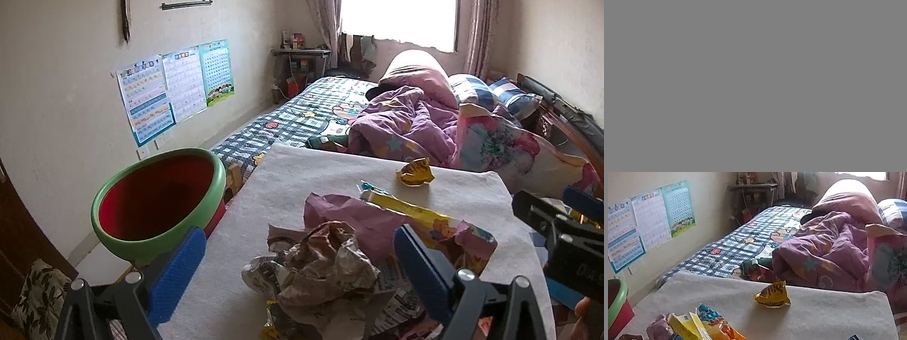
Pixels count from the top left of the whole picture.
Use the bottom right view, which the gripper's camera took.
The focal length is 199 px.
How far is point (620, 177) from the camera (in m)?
1.18
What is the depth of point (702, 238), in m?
2.42
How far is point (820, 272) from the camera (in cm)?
89.8
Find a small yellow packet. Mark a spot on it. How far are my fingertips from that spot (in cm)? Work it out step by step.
Where the fingertips would meet: at (767, 337), depth ~ 12.9 cm
Small yellow packet: at (773, 296), depth ~ 37.0 cm
Ahead = object depth - fingertip depth = 37.0 - 12.9 = 24.1 cm
Right of the fingertips ~ 1.1 cm
Down from the fingertips ~ -1.1 cm
Distance = sqrt(ahead**2 + right**2 + down**2) = sqrt(24.1**2 + 1.1**2 + (-1.1)**2) = 24.2 cm
